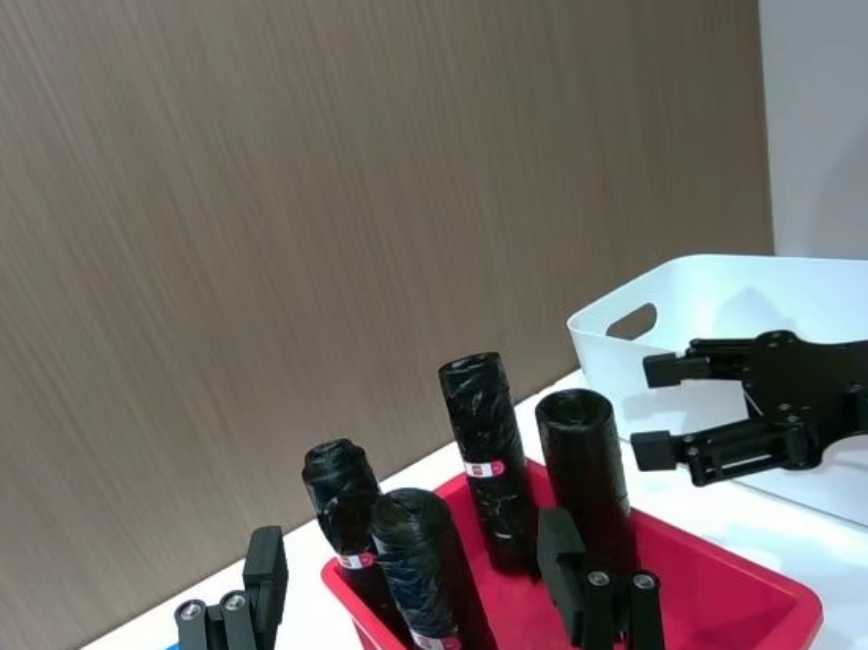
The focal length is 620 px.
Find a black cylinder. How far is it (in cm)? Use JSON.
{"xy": [423, 562], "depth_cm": 29.3}
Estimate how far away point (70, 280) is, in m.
0.48
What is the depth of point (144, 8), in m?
0.47
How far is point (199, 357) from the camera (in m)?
0.54
